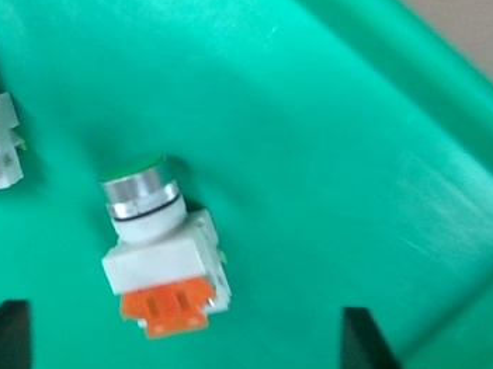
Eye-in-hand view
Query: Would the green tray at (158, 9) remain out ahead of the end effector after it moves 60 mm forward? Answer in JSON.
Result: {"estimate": false}
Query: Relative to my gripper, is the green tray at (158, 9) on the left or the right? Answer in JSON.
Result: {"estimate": "left"}
